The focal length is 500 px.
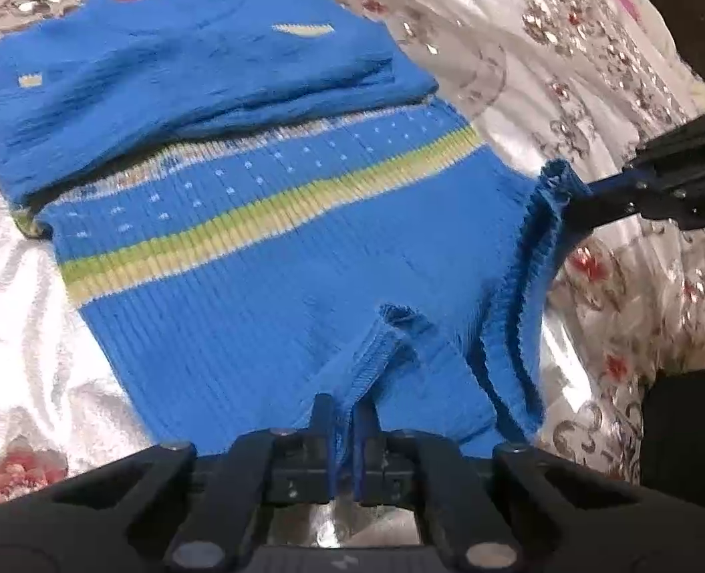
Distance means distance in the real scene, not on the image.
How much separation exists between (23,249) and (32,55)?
15.6 centimetres

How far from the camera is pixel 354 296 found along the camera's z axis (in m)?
0.265

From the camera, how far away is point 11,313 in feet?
0.644

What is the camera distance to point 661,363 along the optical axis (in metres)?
0.367

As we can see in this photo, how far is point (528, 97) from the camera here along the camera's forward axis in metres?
0.479

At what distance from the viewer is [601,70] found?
62.6 cm

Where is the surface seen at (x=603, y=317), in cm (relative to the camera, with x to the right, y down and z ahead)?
(19.6, 2.4, 35.3)

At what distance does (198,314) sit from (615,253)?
35.2 cm

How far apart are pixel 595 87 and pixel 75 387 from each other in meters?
0.686

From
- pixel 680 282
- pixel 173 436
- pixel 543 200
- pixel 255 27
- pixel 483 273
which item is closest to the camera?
pixel 173 436

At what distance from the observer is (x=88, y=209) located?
0.225m

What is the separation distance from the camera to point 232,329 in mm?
232

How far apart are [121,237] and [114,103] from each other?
0.296ft

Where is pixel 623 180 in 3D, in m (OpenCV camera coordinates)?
(0.148, -0.058, 0.237)

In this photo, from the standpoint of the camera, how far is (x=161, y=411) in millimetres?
197

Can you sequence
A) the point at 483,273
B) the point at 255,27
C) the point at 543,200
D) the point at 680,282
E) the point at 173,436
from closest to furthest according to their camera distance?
1. the point at 173,436
2. the point at 543,200
3. the point at 483,273
4. the point at 255,27
5. the point at 680,282

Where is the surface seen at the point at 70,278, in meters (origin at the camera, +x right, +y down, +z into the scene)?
(-0.133, -0.004, 0.207)

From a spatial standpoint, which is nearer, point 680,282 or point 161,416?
point 161,416

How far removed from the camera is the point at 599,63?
0.633m

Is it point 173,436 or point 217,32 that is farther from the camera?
point 217,32

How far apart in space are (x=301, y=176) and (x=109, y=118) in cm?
12.1

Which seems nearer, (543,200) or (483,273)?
(543,200)

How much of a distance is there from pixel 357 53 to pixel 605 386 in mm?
316
